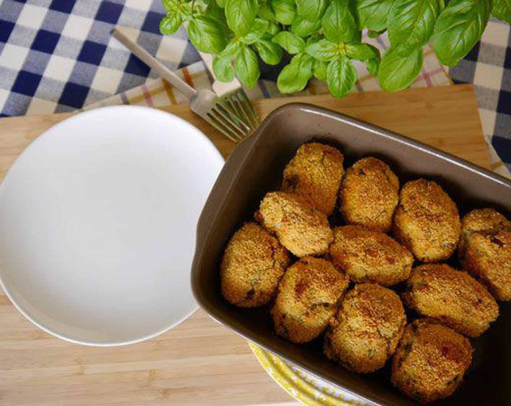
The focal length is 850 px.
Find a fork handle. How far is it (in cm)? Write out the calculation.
Pixel: (155, 65)
Opposite edges: (113, 30), (193, 95)
Apparent size = sqrt((193 - 113)**2 + (95 - 30)**2) = 103 px
Actual size ~ 11.5 cm
Depth = focal length * actual size / apparent size = 850 * 11.5 / 103 = 94.9 cm
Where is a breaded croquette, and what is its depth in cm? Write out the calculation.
Pixel: (451, 298)
Opposite edges: (408, 278), (495, 319)
Apparent size = sqrt((495 - 408)**2 + (319 - 278)**2) = 96 px
Actual size ~ 8.5 cm
Depth = focal length * actual size / apparent size = 850 * 8.5 / 96 = 75.3 cm
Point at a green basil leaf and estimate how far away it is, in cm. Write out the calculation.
Pixel: (399, 69)
Opposite edges: (379, 83), (422, 52)
Apparent size = sqrt((422 - 379)**2 + (83 - 52)**2) = 53 px
Actual size ~ 4.5 cm
Depth = focal length * actual size / apparent size = 850 * 4.5 / 53 = 72.2 cm
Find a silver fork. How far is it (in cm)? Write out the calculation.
Pixel: (204, 99)
Opposite edges: (112, 34), (252, 131)
Apparent size = sqrt((252 - 112)**2 + (131 - 34)**2) = 170 px
Actual size ~ 17.8 cm
Depth = focal length * actual size / apparent size = 850 * 17.8 / 170 = 89.0 cm
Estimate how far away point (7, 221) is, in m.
0.833
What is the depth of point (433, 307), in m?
0.752
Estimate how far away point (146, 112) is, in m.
0.852
